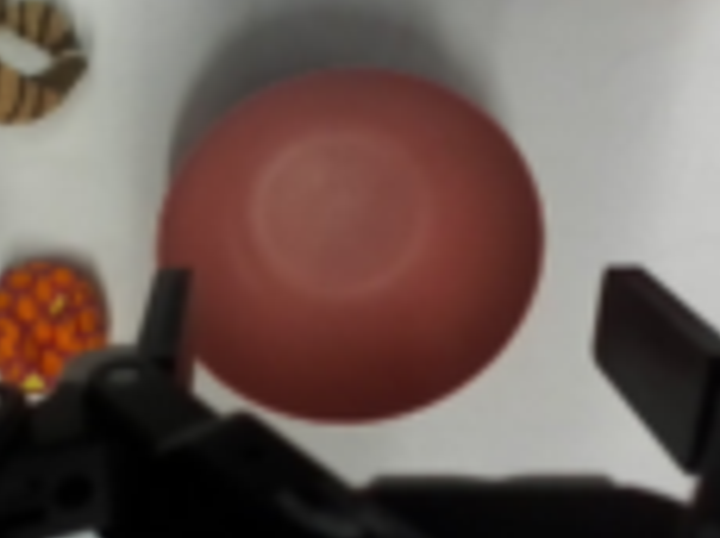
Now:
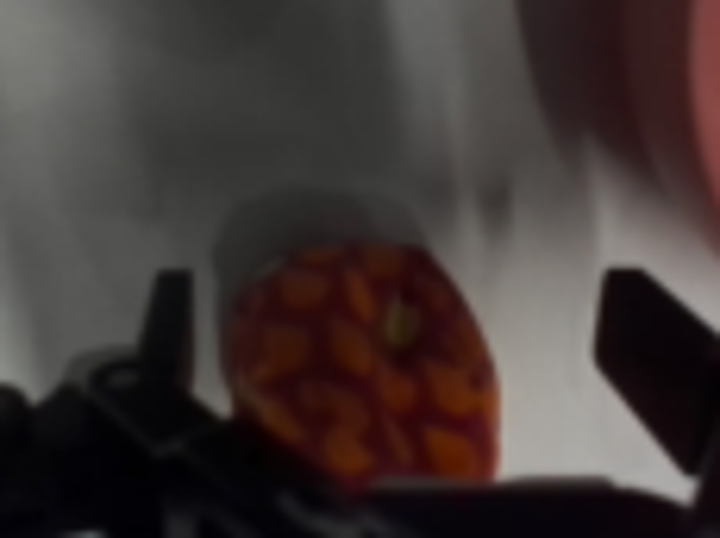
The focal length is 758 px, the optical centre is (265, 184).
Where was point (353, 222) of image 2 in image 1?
[74, 251]
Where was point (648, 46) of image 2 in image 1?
[168, 221]
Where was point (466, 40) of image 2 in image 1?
[141, 187]
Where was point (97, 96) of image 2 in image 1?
out of view
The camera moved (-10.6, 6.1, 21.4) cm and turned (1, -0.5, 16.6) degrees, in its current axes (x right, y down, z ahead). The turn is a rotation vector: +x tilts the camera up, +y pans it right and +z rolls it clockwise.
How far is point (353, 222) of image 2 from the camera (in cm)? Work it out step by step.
Match in image 1: (74, 251)
Lens distortion: small
Without the rotation = (74, 251) rotated by (-1, 0.5, -16.6) degrees = (109, 315)
Shift in x = 109 - 353 = -244 px
Pixels from centre = 109 - 265 = -156 px
Depth = (focal length · move right - pixels from centre · move ahead) / shift = (758 · (-10.6) - (-156) · 21.4) / (-244) = (-8034.8 - (-3338.4)) / (-244) = -4696.4 / (-244) = 19.2 cm
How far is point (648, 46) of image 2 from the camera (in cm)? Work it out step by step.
Match in image 1: (168, 221)
Lens distortion: small
Without the rotation = (168, 221) rotated by (-1, 0.5, -16.6) degrees = (191, 259)
Shift in x = 191 - 648 = -457 px
Pixels from centre = 191 - 265 = -74 px
Depth = (focal length · move right - pixels from centre · move ahead) / shift = (758 · (-10.6) - (-74) · 21.4) / (-457) = (-8034.8 - (-1583.6)) / (-457) = -6451.2 / (-457) = 14.1 cm
